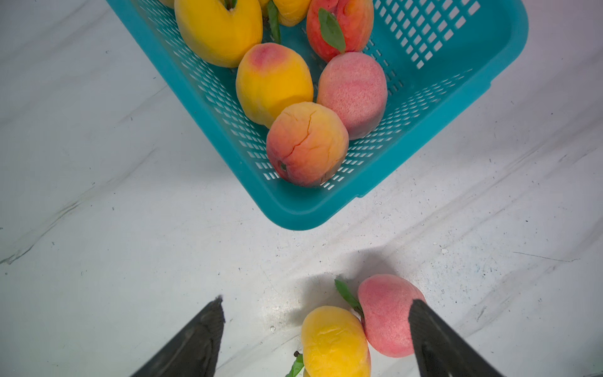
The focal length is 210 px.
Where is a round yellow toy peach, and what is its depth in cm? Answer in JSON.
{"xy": [273, 75], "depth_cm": 18.4}
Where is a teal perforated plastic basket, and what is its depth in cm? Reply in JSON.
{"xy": [442, 46], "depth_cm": 22.5}
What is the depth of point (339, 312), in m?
0.214
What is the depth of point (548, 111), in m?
0.280
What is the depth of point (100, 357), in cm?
23.7
